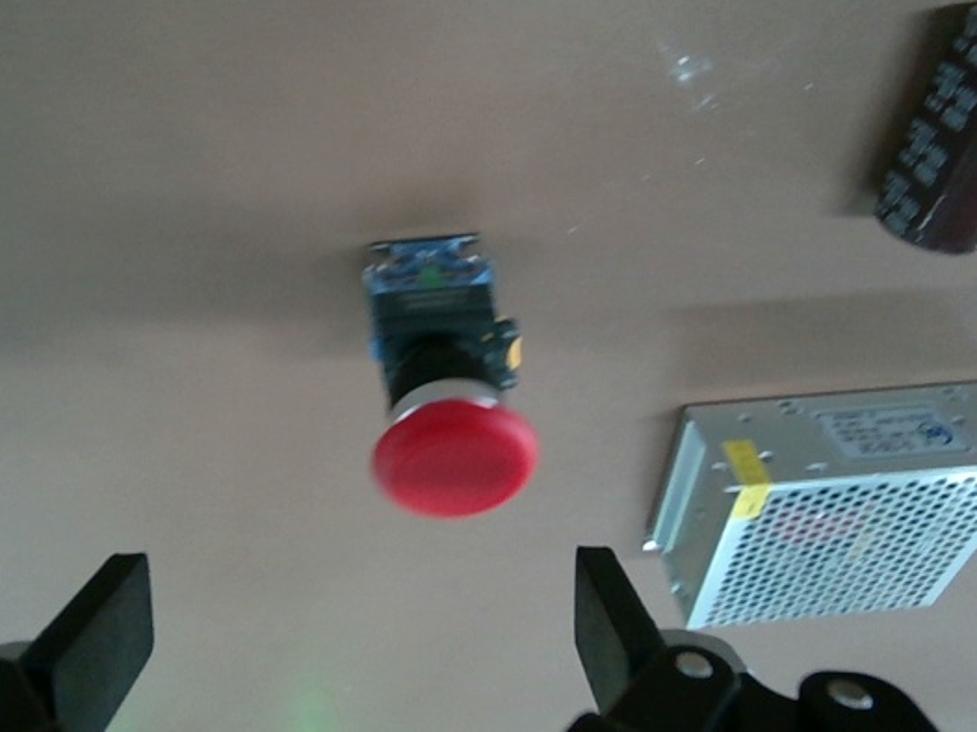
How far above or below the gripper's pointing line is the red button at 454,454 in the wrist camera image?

Up by 2.6 centimetres

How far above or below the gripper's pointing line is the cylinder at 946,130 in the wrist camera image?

Up by 10.3 centimetres

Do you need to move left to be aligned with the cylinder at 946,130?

No

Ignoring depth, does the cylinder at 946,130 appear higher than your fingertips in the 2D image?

Yes

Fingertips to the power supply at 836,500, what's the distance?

Roughly 18.1 centimetres

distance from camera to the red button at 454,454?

Roughly 16.3 centimetres

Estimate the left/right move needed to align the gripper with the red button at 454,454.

Right by 2.0 centimetres

